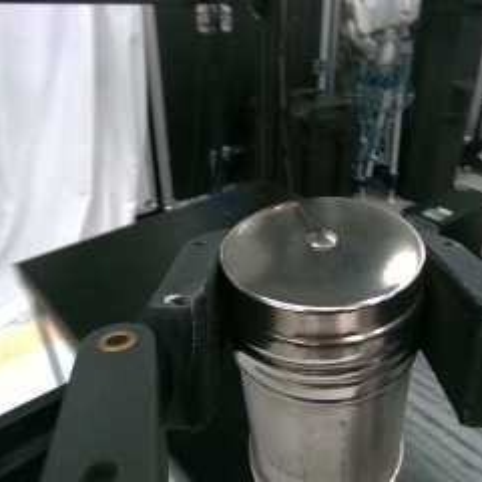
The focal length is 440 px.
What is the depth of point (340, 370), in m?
0.076
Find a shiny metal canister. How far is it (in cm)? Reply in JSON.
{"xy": [320, 336], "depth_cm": 7.4}
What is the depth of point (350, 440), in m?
0.084
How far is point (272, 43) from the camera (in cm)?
121.6
